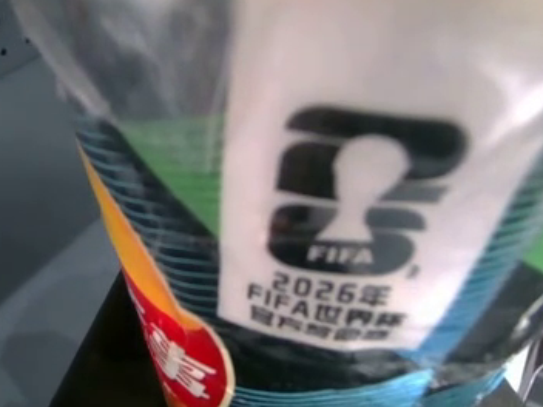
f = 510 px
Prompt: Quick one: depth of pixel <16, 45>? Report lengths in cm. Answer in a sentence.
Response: Seen from the camera, pixel <16, 45> lies at a depth of 36.8 cm.

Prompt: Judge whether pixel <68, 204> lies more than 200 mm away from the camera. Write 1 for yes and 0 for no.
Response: 1

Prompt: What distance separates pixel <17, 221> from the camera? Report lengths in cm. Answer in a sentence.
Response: Looking through the camera, pixel <17, 221> is about 27.8 cm away.

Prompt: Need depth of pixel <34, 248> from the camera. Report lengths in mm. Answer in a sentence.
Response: Measured from the camera, pixel <34, 248> is 267 mm away.

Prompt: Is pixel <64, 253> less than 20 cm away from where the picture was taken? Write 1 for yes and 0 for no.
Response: 0

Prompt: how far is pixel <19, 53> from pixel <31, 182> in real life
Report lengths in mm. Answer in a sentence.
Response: Taking depth into account, pixel <31, 182> and pixel <19, 53> are 131 mm apart.

